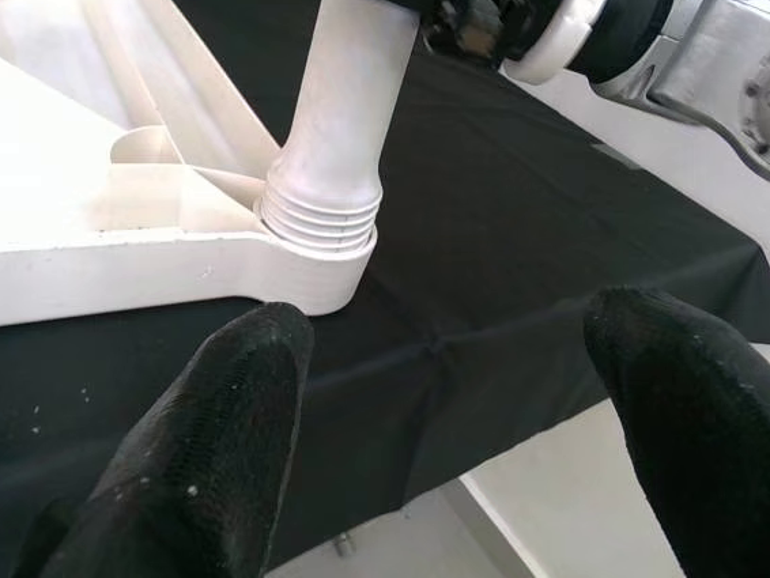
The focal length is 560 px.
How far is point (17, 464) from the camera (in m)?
0.18
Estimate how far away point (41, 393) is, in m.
0.20
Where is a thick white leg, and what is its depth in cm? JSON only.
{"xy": [321, 200], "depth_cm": 24.0}
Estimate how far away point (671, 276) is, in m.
0.43
